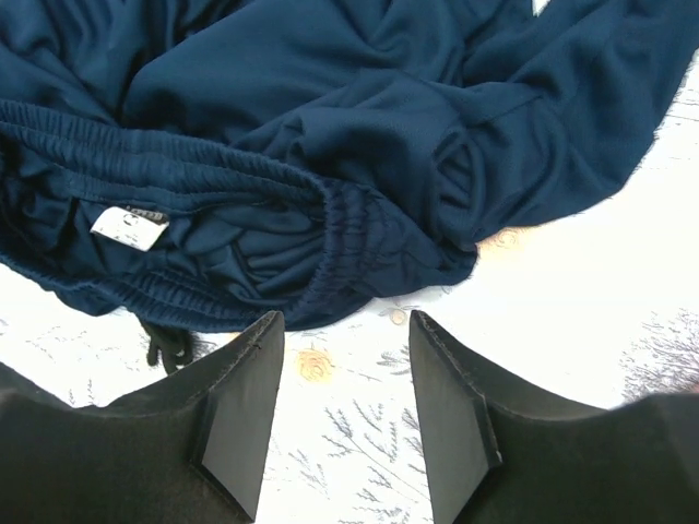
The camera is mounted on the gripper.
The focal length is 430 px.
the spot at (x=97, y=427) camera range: 0.044 metres
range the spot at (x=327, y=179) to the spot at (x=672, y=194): 0.178 metres
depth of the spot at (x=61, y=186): 0.300 metres
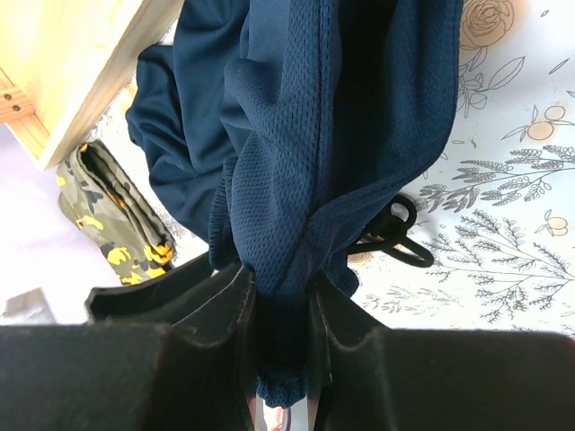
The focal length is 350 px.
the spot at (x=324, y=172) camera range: 0.110 metres
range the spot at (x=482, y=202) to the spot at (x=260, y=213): 0.181 metres
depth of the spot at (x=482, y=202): 0.232 metres
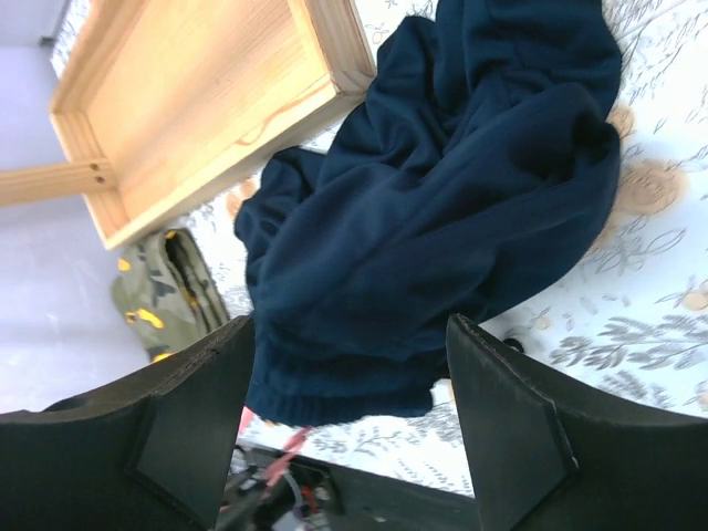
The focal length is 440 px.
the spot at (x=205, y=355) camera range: 0.105 metres
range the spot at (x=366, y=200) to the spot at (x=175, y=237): 0.497 metres
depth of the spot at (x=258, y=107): 0.416 metres
